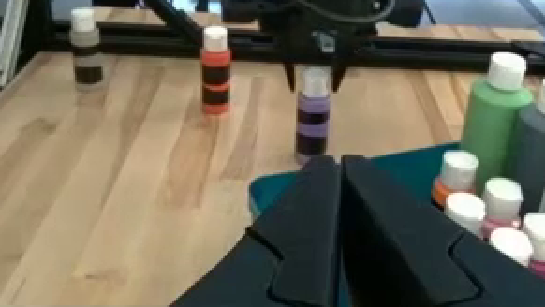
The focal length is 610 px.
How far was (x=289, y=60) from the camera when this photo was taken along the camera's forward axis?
0.58 metres

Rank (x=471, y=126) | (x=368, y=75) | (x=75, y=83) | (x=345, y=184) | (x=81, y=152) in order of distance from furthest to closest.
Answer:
1. (x=368, y=75)
2. (x=75, y=83)
3. (x=81, y=152)
4. (x=471, y=126)
5. (x=345, y=184)

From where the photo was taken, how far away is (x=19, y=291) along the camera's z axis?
47.6 centimetres

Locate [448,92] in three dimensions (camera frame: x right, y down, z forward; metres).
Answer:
(0.229, -0.080, 0.781)

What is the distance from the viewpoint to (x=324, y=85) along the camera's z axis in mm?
592

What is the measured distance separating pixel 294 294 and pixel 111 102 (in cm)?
69.8

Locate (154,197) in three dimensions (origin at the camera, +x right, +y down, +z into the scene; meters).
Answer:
(-0.109, 0.040, 0.578)

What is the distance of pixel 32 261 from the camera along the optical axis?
1.648 feet

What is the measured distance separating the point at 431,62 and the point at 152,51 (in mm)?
389

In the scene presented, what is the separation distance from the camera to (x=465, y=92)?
783 mm

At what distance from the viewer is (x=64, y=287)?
481mm

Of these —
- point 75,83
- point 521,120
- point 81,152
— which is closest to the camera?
point 521,120

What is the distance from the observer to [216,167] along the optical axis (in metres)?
0.62

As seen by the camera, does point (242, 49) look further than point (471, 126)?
Yes

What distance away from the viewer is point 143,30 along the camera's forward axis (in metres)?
0.86

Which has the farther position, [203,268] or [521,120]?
[203,268]

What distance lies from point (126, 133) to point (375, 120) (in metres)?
0.28

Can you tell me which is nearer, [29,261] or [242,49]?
[29,261]

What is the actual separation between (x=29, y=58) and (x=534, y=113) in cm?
64.9

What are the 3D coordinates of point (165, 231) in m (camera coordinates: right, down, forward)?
(-0.091, 0.065, 0.538)

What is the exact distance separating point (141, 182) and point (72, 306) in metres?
0.16

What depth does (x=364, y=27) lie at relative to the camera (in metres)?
0.51

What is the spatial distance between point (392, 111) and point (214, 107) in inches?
8.45
